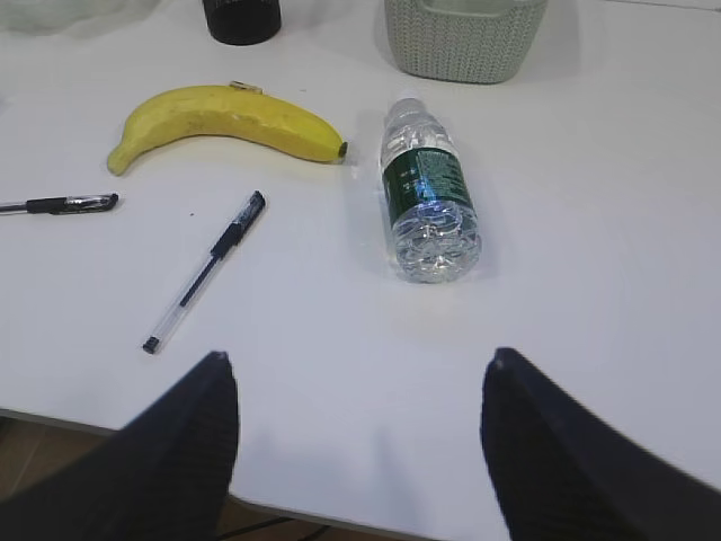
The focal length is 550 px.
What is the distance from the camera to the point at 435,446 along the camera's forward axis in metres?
0.326

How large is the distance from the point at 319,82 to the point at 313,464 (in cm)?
36.7

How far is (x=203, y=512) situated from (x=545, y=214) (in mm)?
388

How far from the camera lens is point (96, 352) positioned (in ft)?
1.201

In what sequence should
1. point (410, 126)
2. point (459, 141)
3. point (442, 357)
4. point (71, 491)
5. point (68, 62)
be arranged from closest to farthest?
point (71, 491)
point (442, 357)
point (410, 126)
point (459, 141)
point (68, 62)

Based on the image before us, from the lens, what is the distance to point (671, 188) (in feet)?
1.484

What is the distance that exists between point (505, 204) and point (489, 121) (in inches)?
4.11

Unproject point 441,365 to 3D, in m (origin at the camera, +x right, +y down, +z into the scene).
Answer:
(0.051, 0.075, 0.357)

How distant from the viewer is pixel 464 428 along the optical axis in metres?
0.332

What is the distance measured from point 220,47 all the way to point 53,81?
0.544 feet

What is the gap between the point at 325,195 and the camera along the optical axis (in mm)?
451

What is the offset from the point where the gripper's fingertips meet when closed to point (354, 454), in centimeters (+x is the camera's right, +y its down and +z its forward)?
(-0.3, 9.5, 20.3)

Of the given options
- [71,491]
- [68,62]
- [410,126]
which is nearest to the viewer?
[71,491]

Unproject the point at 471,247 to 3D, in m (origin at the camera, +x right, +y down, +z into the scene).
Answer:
(0.072, -0.001, 0.365)

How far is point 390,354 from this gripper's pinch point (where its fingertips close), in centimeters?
24.6

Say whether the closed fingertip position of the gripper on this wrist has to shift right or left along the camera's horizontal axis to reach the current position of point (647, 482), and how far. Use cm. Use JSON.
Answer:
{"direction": "right", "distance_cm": 3.7}

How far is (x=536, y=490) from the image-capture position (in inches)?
3.55

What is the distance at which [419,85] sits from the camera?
1.782 feet

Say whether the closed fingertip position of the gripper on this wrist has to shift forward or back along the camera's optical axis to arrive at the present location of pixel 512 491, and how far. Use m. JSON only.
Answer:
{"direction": "back", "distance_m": 0.019}

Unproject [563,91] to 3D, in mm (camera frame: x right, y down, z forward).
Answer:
(194, -151, 534)

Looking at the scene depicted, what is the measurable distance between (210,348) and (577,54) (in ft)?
1.528

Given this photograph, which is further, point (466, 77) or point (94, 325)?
point (466, 77)

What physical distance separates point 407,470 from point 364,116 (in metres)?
0.317

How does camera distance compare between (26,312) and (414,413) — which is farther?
(26,312)

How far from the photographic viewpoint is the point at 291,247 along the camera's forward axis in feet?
1.372

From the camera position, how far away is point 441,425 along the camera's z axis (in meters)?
0.333

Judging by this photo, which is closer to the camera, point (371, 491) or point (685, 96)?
point (371, 491)
